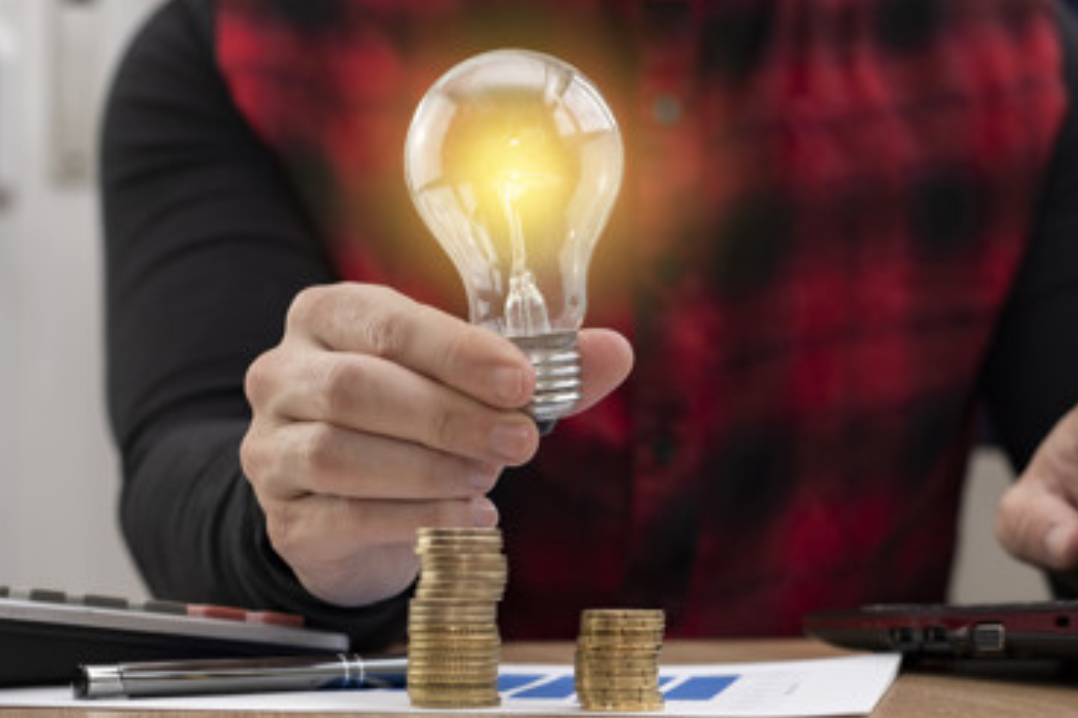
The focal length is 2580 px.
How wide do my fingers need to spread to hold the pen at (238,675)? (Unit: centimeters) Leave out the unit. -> 0.9
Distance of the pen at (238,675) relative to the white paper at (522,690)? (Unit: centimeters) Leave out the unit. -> 7.7
